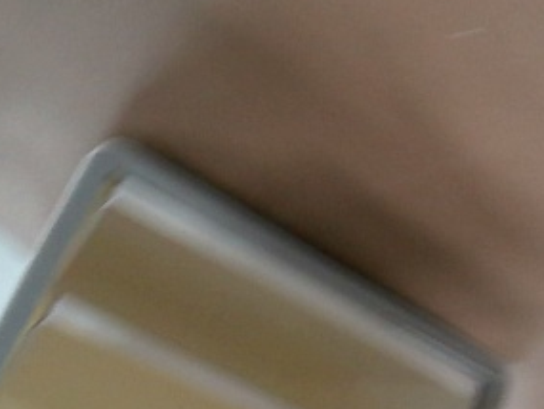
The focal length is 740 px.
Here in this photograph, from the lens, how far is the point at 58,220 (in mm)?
363

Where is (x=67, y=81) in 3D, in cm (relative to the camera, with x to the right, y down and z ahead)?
(-9.7, -5.9, 36.8)

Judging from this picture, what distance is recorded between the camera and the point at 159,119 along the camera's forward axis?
358 millimetres

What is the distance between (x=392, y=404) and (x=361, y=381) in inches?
0.93

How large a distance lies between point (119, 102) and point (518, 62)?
0.693ft

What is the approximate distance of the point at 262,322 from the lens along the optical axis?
0.419 meters

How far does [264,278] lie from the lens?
412 millimetres

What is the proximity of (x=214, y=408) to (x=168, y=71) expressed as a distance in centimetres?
18.0

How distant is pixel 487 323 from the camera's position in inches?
15.59

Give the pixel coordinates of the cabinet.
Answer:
[266, 358]

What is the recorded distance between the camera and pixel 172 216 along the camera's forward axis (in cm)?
39.2

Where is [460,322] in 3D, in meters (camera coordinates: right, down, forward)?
(0.109, 0.068, 0.415)

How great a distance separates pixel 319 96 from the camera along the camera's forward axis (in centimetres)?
27.3

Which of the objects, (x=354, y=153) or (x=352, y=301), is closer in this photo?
(x=354, y=153)

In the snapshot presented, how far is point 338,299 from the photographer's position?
41.4 centimetres

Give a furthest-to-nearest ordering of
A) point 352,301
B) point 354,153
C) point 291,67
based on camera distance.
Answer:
point 352,301
point 354,153
point 291,67

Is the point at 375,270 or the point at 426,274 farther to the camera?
the point at 375,270

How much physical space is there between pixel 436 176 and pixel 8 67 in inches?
9.03
